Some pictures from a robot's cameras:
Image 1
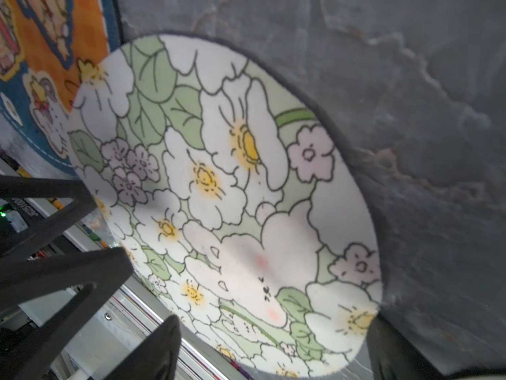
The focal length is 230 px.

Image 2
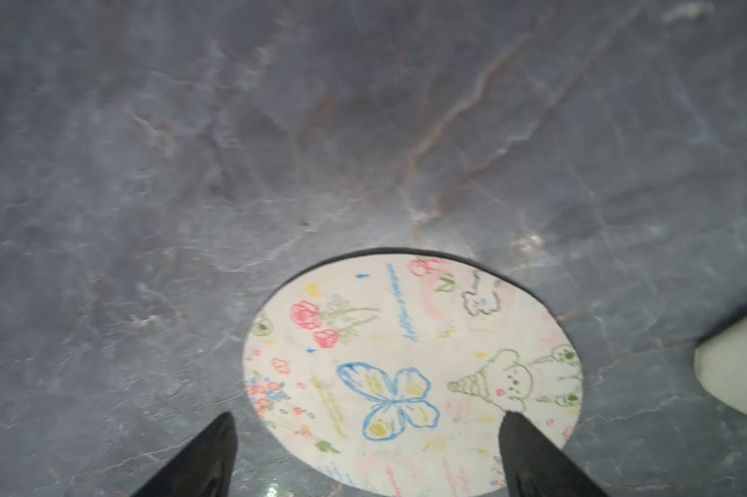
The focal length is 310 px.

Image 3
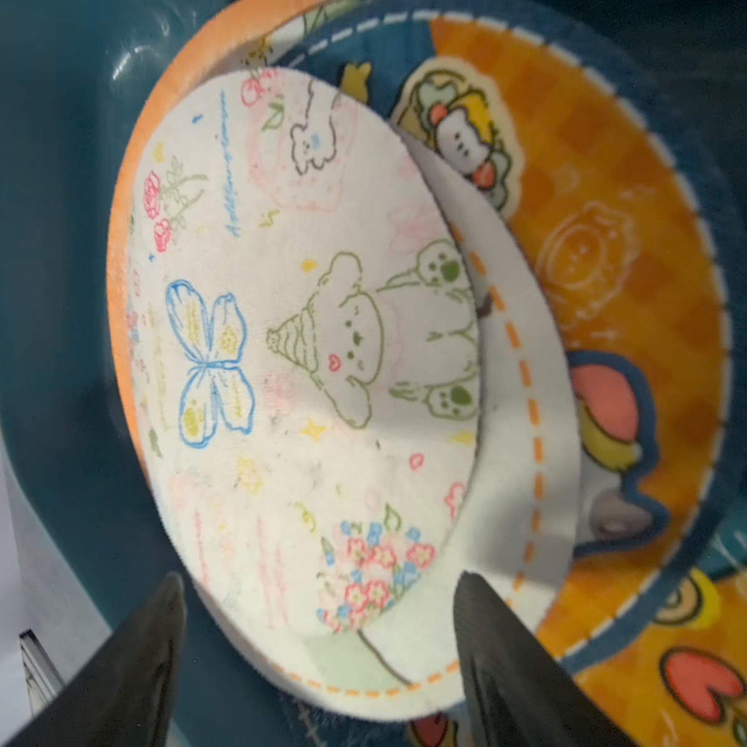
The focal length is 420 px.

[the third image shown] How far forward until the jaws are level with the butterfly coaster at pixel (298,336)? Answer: 0.05 metres from the fingertips.
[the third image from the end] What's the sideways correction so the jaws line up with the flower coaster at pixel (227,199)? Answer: Should be 0.02 metres left.
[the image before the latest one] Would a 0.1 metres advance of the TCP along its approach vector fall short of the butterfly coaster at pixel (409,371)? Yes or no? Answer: no
